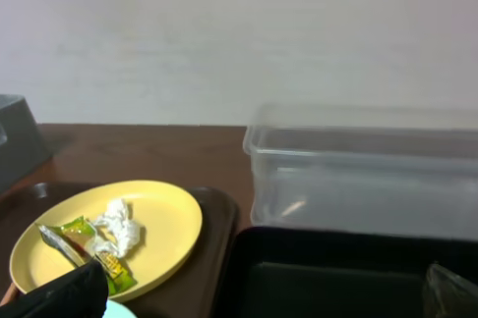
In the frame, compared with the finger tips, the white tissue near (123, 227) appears higher.
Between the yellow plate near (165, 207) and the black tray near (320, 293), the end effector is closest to the black tray.
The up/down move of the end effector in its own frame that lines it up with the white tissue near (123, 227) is 5 inches down.
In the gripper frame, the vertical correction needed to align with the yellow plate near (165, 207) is 5 inches down.
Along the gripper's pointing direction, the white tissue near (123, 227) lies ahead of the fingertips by 8 inches.
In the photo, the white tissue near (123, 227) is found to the left of the gripper.
